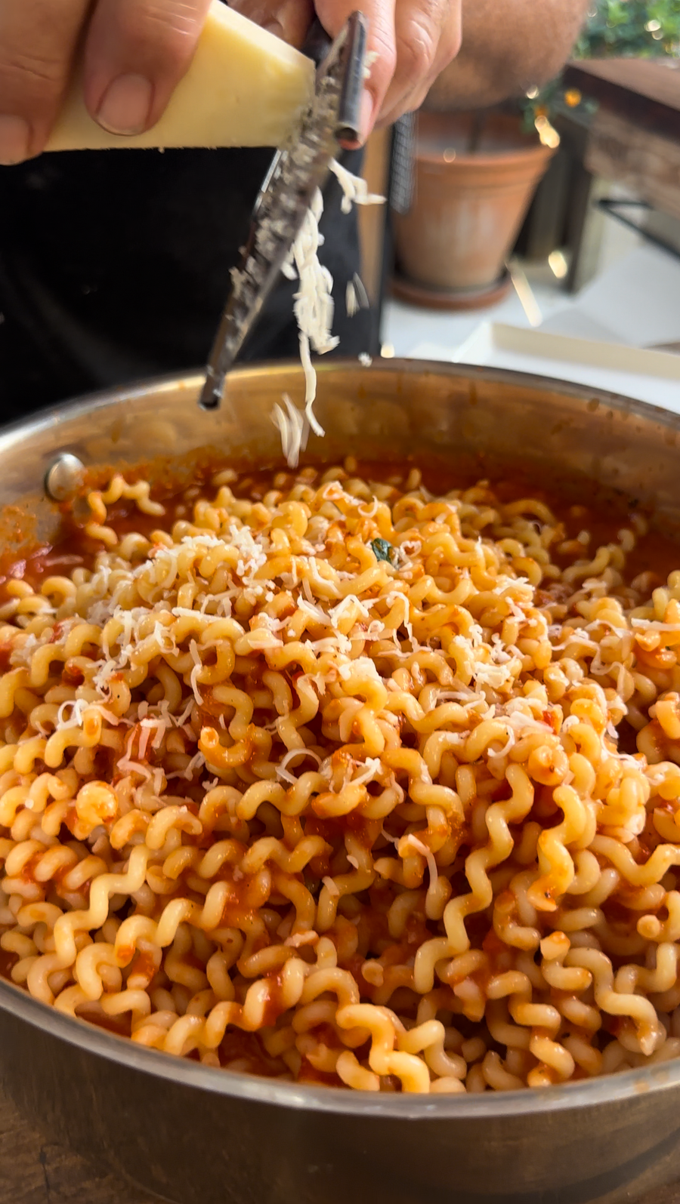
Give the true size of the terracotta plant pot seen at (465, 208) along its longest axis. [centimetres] My estimate is 20.3 cm.
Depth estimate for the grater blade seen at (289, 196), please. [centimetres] It's 41.0 cm away.
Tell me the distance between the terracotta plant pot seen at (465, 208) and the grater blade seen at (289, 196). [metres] They're about 0.908 m apart.
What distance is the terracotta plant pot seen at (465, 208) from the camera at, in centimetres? It's about 126.9 cm away.
